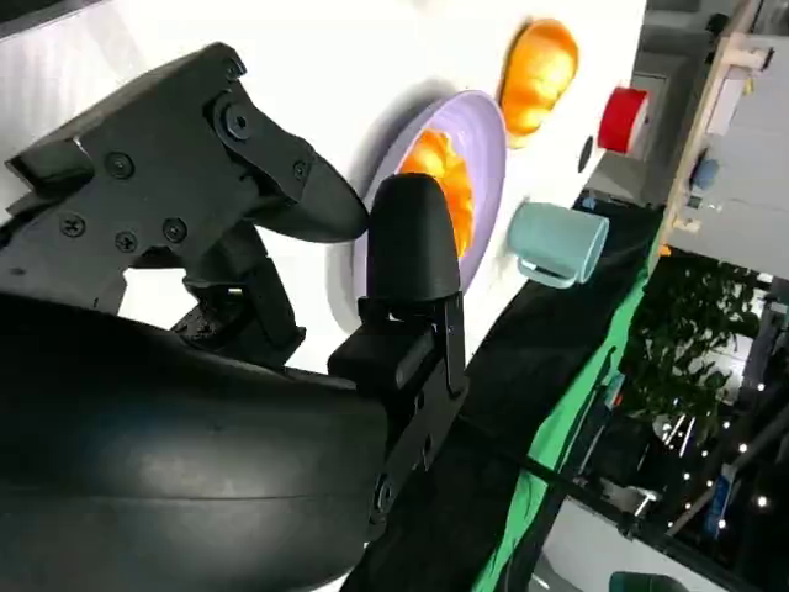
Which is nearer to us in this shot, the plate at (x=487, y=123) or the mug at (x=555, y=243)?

The plate is the nearer one.

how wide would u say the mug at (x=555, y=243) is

11.2 centimeters

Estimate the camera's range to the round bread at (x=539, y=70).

39.2 centimeters from the camera.

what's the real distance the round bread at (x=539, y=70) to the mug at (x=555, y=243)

Roughly 19.8 centimeters in a straight line.

